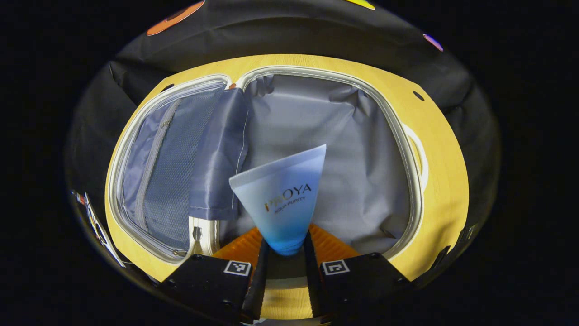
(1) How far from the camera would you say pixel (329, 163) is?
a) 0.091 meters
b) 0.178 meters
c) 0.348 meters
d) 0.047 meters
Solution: b
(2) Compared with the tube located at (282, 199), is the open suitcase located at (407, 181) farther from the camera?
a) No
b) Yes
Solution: b
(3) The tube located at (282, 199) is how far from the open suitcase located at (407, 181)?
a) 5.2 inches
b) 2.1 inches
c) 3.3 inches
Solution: a
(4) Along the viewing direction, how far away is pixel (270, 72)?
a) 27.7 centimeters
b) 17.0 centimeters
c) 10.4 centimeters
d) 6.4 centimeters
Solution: b
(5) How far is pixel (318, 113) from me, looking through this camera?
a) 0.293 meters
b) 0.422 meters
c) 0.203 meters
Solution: c
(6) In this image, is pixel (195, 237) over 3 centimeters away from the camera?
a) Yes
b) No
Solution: a
